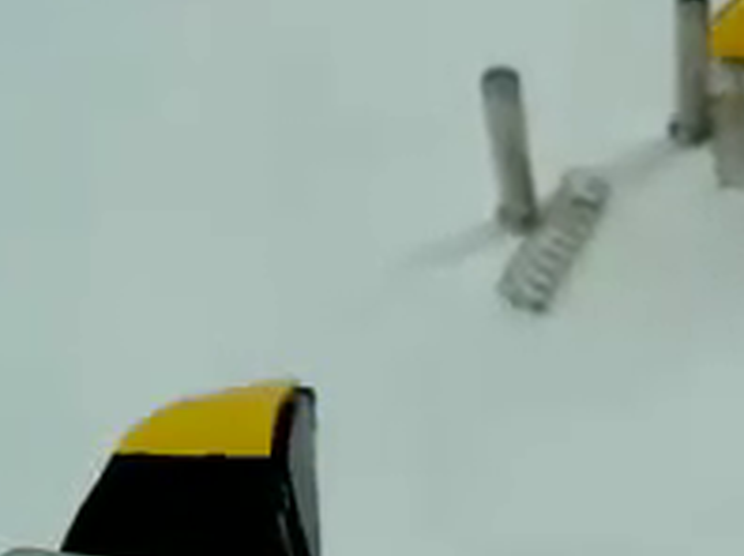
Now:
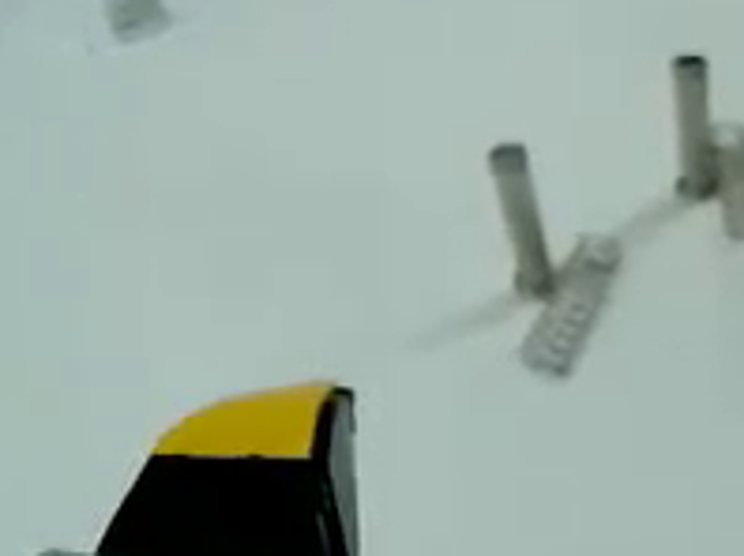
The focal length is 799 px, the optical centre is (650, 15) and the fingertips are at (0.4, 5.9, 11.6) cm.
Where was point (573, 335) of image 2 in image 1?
[555, 271]
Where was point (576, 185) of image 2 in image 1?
[569, 118]
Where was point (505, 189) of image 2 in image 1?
[495, 117]
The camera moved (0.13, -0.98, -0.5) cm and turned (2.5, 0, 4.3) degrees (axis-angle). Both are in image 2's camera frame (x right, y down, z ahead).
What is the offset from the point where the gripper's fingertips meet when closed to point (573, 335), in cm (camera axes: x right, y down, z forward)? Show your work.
Same point in image 1: (555, 271)
Lens distortion: too large to triangulate
Depth ~ 24.0 cm
Right of the camera ~ -2.5 cm
Down from the camera ~ 10.2 cm
Offset = (right, down, depth) - fingertips = (-2.5, 10.2, 24.0) - (0.4, 5.9, 11.6) = (-2.9, 4.3, 12.4) cm
Would closing now pinch that exact spot? no
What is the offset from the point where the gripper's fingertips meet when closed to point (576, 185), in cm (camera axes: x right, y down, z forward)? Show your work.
Same point in image 1: (569, 118)
Lens distortion: too large to triangulate
Depth ~ 30.5 cm
Right of the camera = (x - centre x) * depth / focal length = (576 - 650) * 30.5 / 799 = -2.8 cm
Down from the camera = (y - centre y) * depth / focal length = (185 - 15) * 30.5 / 799 = 6.5 cm
Offset = (right, down, depth) - fingertips = (-2.8, 6.5, 30.5) - (0.4, 5.9, 11.6) = (-3.2, 0.6, 18.9) cm
Would closing now pinch that exact spot? no
